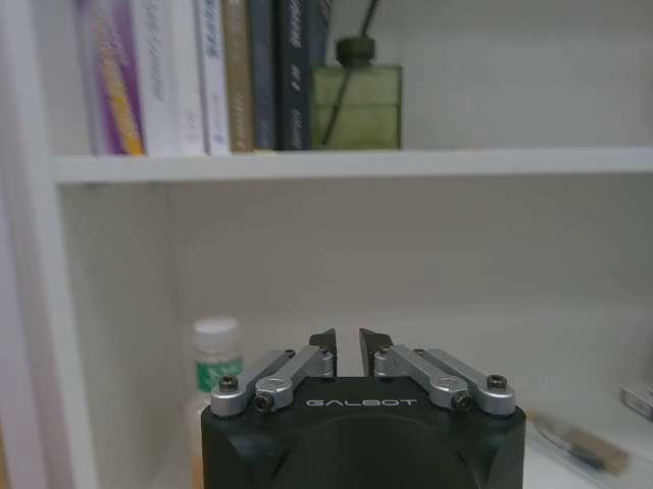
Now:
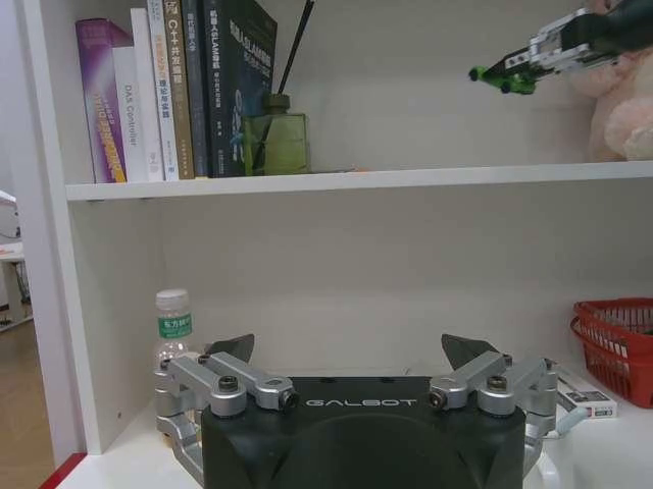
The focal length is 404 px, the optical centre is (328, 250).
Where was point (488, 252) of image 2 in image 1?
[582, 255]
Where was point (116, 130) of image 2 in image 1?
[130, 75]
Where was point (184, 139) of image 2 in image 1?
[239, 91]
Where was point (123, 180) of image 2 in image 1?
[141, 153]
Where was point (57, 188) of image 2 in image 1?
[39, 163]
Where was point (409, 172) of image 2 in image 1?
[593, 150]
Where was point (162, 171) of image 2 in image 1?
[204, 140]
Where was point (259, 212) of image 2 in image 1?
[304, 203]
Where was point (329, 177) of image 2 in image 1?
[479, 154]
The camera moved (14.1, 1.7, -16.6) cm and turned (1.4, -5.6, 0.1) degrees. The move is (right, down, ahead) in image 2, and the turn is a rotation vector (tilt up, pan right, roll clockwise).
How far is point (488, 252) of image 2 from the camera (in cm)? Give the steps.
Match in image 1: (582, 255)
Lens distortion: small
Without the rotation = (582, 255) rotated by (-1.4, 5.6, -0.1) degrees = (641, 265)
Disparity in x = 641 − 488 = 153 px
Pixels from centre = 641 − 328 = 313 px
Depth = (focal length × move right − pixels from centre × move ahead) / disparity = (404 × 14.1 − 313 × (-16.6)) / 153 = (5696.4 − (-5195.8)) / 153 = 10892.2 / 153 = 71.2 cm
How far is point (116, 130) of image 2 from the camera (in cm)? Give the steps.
Match in image 1: (130, 75)
Lens distortion: small
Without the rotation = (130, 75) rotated by (-1.4, 5.6, -0.1) degrees = (178, 94)
Disparity in x = 178 − 116 = 62 px
Pixels from centre = 178 − 328 = -150 px
Depth = (focal length × move right − pixels from centre × move ahead) / disparity = (404 × 14.1 − (-150) × (-16.6)) / 62 = (5696.4 − 2490) / 62 = 3206.4 / 62 = 51.7 cm
